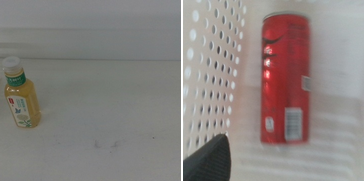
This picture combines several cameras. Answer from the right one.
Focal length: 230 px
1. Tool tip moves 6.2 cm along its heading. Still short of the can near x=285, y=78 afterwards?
yes
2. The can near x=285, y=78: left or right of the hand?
left
